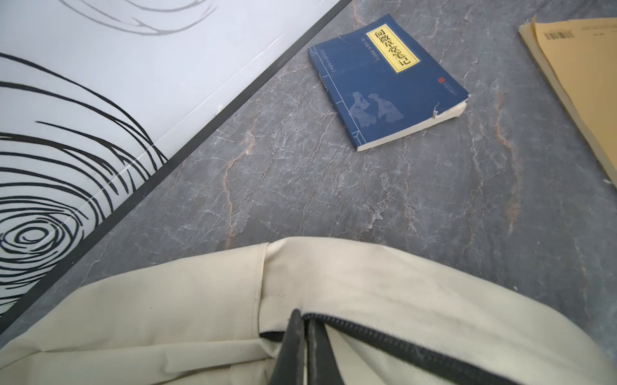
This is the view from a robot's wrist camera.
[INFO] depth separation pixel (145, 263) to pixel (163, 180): 41 millimeters
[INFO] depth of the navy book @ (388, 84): 272 millimeters
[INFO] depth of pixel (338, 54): 307 millimeters
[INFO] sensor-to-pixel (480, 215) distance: 204 millimeters
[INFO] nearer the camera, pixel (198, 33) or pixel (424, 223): pixel (424, 223)
